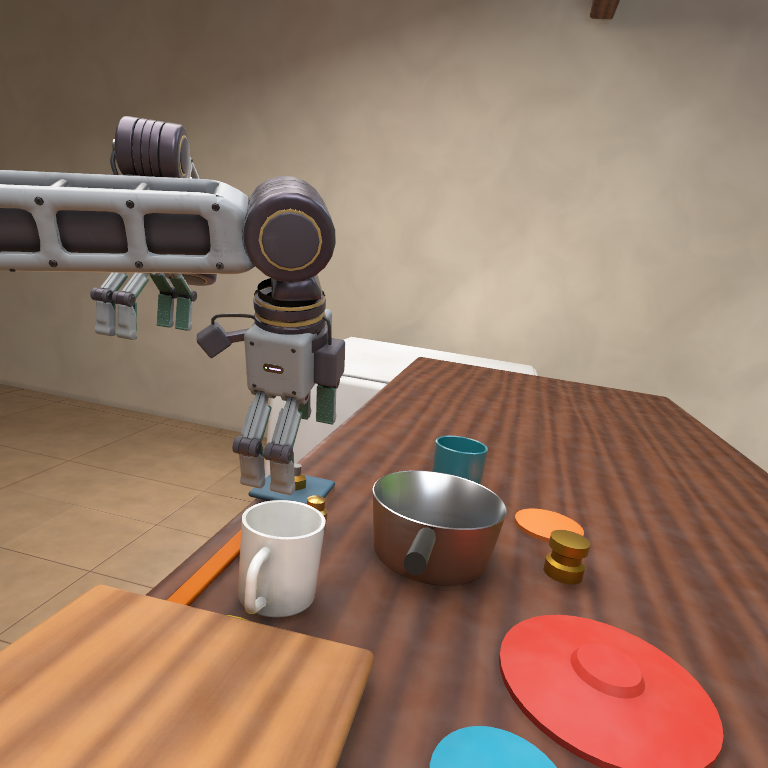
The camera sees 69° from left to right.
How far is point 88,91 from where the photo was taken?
12.209 ft

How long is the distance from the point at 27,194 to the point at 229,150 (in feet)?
11.700

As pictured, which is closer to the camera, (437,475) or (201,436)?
(437,475)

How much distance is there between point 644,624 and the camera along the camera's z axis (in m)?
0.663

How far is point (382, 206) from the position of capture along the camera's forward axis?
3.440 metres

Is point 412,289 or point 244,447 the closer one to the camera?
point 244,447

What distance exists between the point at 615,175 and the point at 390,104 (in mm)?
1378

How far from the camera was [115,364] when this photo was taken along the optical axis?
4.067 meters

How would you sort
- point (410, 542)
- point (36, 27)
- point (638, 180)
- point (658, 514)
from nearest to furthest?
point (410, 542) → point (658, 514) → point (638, 180) → point (36, 27)

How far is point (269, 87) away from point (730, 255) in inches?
114.28

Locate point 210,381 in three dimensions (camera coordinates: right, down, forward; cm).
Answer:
(-123.1, -1.8, 392.4)

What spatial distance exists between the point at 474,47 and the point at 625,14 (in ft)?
2.646

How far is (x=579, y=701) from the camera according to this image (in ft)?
1.660

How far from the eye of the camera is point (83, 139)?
3793 mm

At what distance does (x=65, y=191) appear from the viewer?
0.390 metres

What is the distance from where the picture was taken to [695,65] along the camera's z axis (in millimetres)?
2949

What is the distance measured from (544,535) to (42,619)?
1810 mm

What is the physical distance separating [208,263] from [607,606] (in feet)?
2.018

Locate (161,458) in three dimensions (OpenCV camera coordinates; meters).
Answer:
(-1.330, 0.445, 3.307)

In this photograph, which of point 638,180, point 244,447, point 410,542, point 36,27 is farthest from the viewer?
point 36,27

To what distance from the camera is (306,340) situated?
0.474 metres

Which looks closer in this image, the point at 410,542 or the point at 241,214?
the point at 241,214

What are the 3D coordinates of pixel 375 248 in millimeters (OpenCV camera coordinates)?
(-54, -857, 3497)
